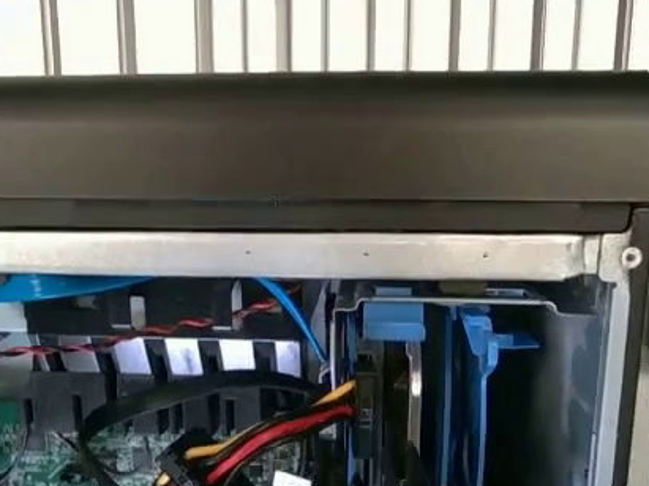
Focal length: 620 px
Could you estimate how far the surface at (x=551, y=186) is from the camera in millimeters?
144 mm
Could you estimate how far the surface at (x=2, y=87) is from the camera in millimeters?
156 mm
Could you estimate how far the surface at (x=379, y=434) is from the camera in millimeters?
174 mm
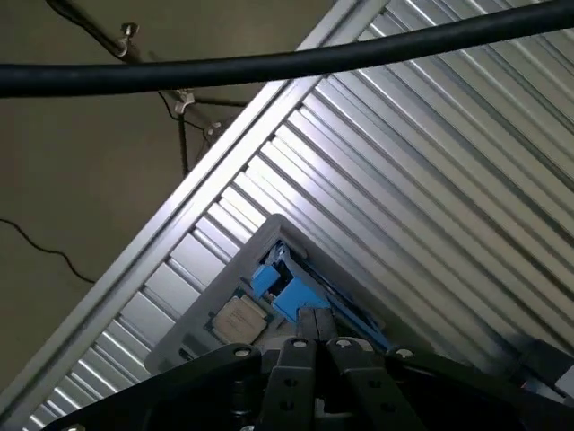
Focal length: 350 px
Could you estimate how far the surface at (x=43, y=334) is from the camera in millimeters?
1199 mm
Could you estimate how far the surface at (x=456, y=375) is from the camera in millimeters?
91 mm
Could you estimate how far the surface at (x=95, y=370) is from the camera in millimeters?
360 mm
